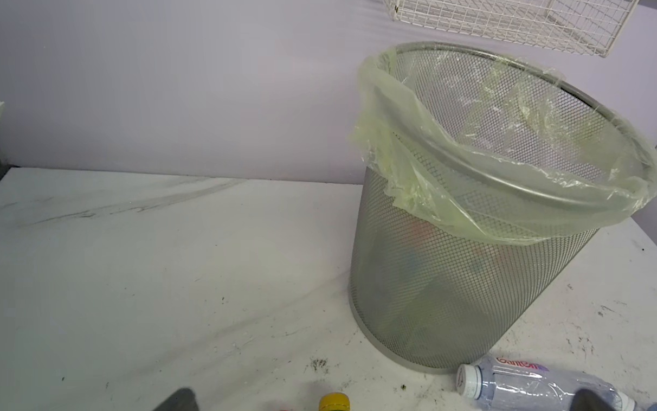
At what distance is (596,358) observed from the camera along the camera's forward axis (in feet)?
1.496

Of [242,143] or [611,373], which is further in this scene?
[242,143]

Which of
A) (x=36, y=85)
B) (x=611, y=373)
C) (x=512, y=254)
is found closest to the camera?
(x=512, y=254)

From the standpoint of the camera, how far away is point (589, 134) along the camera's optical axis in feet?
1.148

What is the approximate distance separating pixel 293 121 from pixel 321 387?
14.67 inches

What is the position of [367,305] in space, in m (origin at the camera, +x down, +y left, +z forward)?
(0.109, -0.049, 0.425)

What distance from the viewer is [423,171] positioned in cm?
25.6

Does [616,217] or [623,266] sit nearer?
[616,217]

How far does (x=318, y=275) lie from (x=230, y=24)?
0.335 metres

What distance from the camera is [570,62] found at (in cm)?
56.1

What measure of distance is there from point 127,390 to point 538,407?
419 millimetres

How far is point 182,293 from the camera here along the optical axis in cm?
47.4

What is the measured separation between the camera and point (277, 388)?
1.322 ft

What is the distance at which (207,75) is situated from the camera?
553 mm

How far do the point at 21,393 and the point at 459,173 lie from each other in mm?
434

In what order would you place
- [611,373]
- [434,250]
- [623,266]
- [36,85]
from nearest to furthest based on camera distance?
[434,250] → [611,373] → [36,85] → [623,266]

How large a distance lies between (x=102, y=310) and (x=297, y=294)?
0.211m

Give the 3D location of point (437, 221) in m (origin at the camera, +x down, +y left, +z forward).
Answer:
(0.011, -0.084, 0.267)

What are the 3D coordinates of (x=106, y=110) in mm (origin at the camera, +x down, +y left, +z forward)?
(-127, 306, 579)

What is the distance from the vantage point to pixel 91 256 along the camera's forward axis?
500mm

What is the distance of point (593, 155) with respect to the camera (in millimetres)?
338

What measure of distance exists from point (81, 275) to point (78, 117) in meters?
0.227
